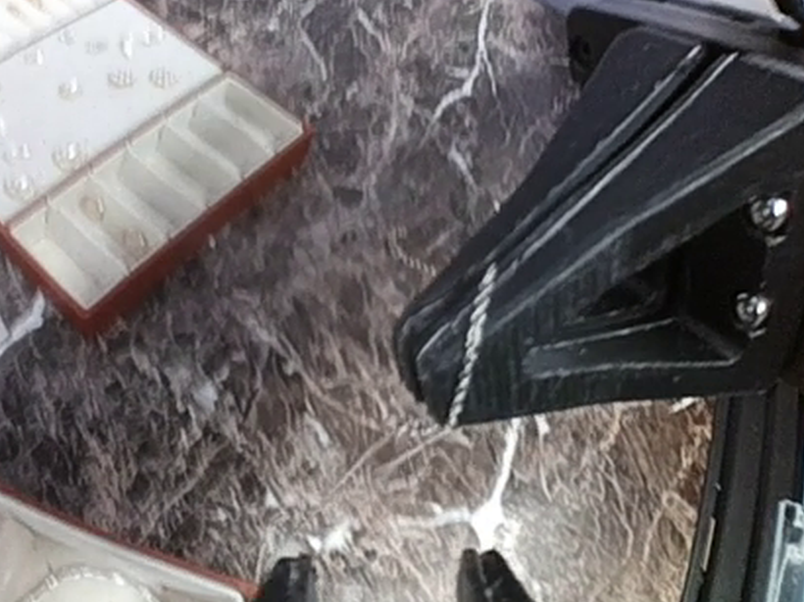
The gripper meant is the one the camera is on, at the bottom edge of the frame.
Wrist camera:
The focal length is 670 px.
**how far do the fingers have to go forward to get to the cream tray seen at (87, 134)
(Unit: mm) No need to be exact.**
232 millimetres.

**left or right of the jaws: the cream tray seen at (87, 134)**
Left.

